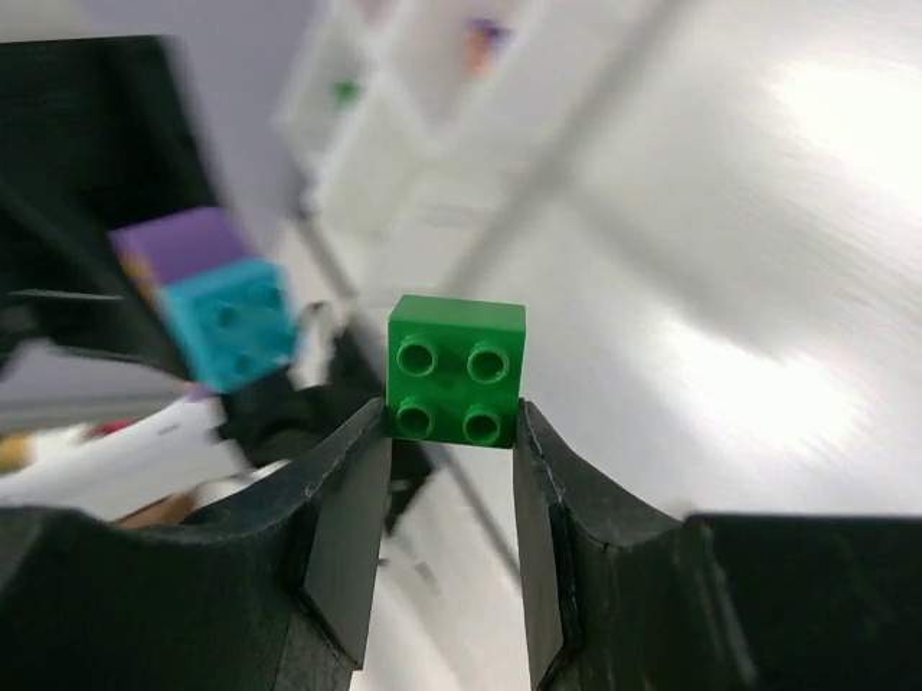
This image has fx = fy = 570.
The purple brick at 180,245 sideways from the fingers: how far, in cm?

left 9

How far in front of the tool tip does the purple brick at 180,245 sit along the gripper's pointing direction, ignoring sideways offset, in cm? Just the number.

5

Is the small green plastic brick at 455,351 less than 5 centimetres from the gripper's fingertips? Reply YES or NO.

YES

